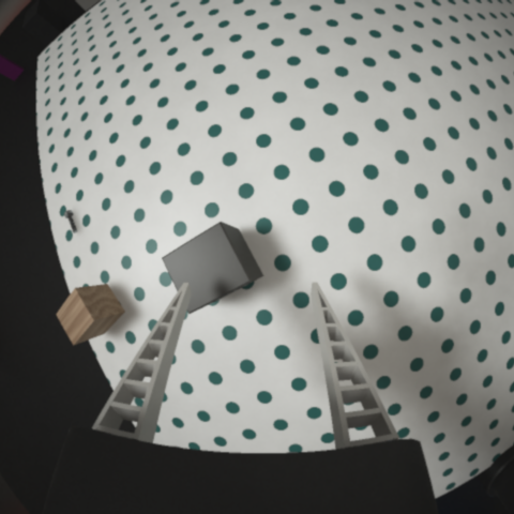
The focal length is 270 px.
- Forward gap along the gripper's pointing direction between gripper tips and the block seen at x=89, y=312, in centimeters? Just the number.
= 2.1
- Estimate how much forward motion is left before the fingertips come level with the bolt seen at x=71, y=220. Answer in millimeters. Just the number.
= 115
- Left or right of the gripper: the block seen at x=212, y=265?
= left
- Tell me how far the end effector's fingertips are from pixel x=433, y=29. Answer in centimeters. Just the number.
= 36.8
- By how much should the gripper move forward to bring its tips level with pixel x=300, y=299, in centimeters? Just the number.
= 4.6
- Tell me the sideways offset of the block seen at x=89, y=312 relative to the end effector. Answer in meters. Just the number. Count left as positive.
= +0.150
